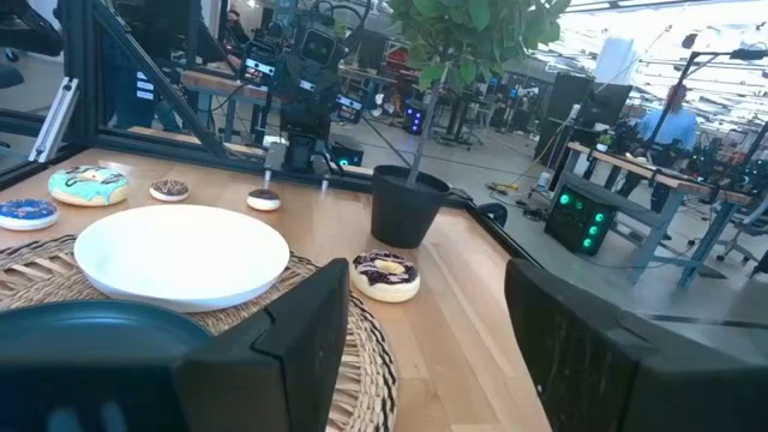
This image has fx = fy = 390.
**Someone sees this photo directly on a screen. Which half, right or left, should they look at to find the part of the black plate at pixel (84, 330)?**
left

**Suppose the left side of the image were blacked out. Would the part of the black plate at pixel (84, 330) be hidden?**
yes

